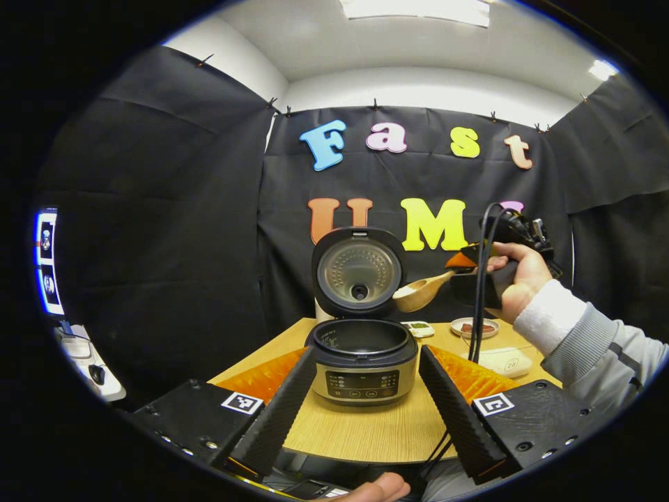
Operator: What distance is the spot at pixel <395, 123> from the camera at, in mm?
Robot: 1026
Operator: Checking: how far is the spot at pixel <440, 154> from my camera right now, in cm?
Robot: 95.9
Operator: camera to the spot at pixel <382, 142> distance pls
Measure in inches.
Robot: 41.1
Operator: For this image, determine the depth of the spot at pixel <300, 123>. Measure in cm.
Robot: 112.7
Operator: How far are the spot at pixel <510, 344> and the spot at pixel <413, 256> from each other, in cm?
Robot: 62.9
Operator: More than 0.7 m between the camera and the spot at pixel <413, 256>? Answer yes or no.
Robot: yes
